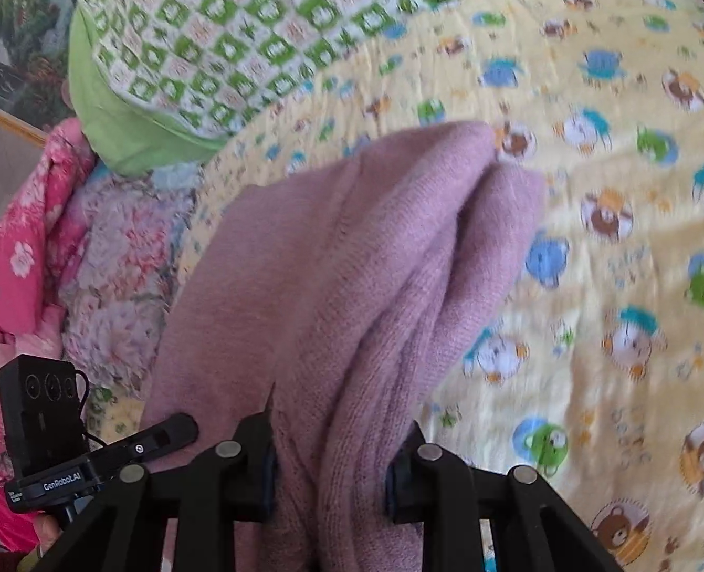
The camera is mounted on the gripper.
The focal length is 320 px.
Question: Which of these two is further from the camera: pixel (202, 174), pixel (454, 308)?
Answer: Pixel (202, 174)

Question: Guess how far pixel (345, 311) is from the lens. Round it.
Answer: Around 10 cm

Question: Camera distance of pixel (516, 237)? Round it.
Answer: Around 12 cm

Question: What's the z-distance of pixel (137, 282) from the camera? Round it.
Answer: Around 45 cm

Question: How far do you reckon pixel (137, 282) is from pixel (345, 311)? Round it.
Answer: Around 50 cm

